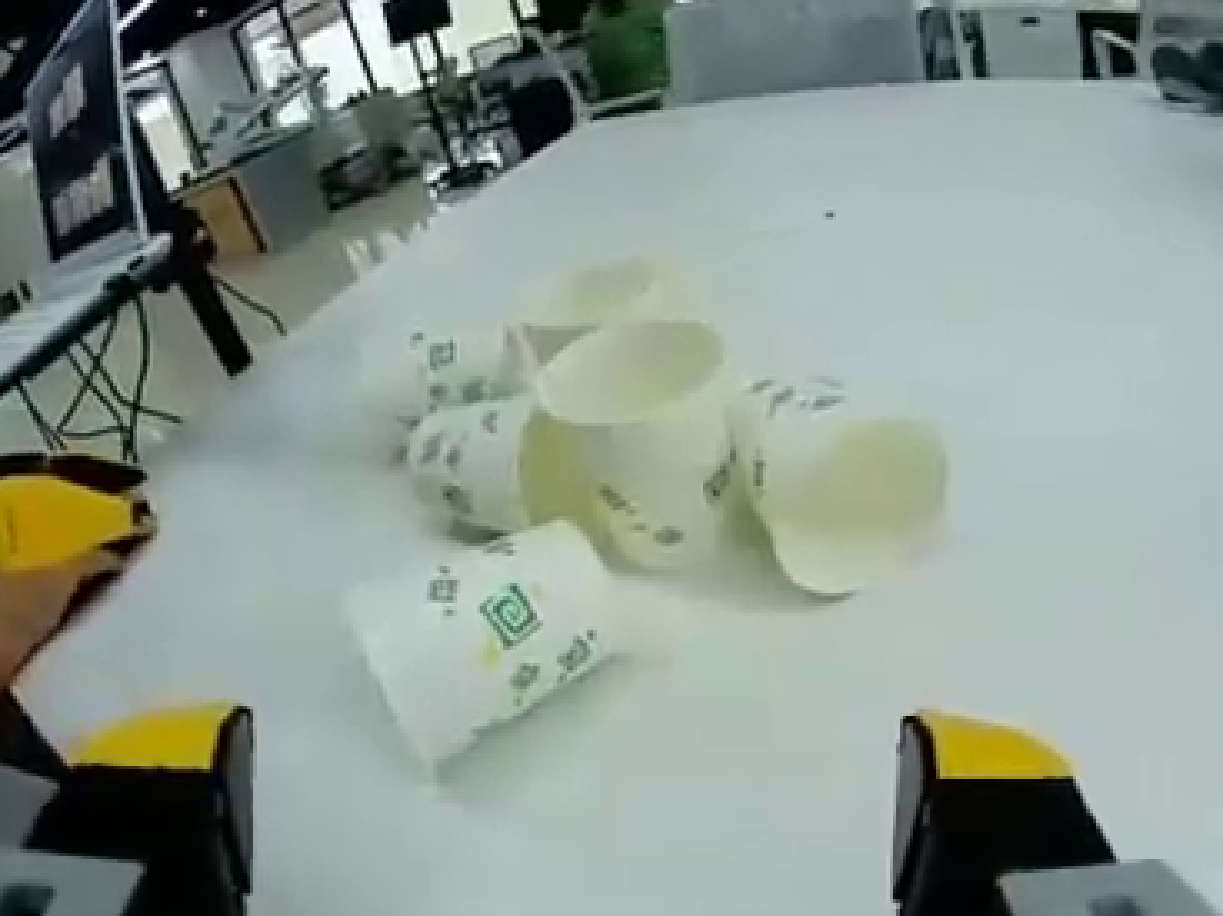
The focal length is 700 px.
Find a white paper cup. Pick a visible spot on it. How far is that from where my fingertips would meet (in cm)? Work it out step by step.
Where the fingertips would meet: at (630, 667), depth ≈ 12.8 cm
White paper cup: at (638, 391), depth ≈ 28.1 cm
Ahead = object depth - fingertip depth = 28.1 - 12.8 = 15.3 cm
Right of the fingertips ≈ 1.5 cm
Down from the fingertips ≈ -5.2 cm
Distance = √(ahead² + right² + down²) = √(15.3² + 1.5² + (-5.2)²) = 16.2 cm
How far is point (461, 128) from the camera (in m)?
4.333
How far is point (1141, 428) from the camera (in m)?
0.248
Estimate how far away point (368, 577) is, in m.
0.327
